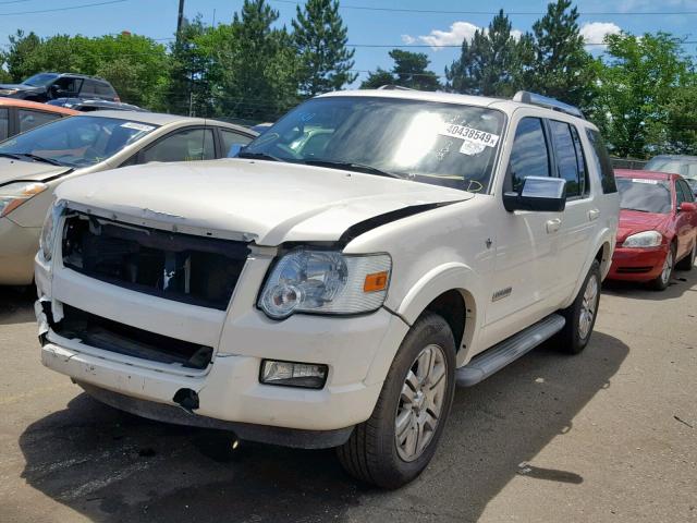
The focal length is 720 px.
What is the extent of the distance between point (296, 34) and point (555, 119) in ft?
225

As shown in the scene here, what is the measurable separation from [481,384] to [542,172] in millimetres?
1549

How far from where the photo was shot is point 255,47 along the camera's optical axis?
6206cm

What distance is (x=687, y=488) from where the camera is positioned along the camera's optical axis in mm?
3711

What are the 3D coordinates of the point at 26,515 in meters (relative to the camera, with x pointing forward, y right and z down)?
(2.90, -1.30, 1.03)

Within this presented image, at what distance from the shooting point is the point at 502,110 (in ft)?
14.6

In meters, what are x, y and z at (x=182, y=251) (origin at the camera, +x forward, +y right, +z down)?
(2.95, -0.68, -0.04)

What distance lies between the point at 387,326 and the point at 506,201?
56.0 inches

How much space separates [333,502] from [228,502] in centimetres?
47

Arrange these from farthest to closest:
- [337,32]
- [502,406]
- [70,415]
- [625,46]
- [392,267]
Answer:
[337,32] > [625,46] > [502,406] > [70,415] > [392,267]

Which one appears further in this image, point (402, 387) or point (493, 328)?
point (493, 328)

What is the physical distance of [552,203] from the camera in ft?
12.8

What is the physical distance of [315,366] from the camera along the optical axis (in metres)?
2.80

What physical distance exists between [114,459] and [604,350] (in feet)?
14.9

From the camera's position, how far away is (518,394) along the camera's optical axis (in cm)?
497

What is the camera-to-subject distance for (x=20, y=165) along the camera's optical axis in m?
5.92

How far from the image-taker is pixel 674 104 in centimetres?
4712

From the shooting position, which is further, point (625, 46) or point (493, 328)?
point (625, 46)

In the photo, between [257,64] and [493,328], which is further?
[257,64]

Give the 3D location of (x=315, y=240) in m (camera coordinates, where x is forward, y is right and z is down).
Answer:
(2.80, -0.13, -0.08)

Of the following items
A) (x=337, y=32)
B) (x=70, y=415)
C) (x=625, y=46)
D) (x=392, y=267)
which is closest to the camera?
(x=392, y=267)

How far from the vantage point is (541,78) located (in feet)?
212

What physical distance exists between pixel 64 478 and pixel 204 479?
62cm
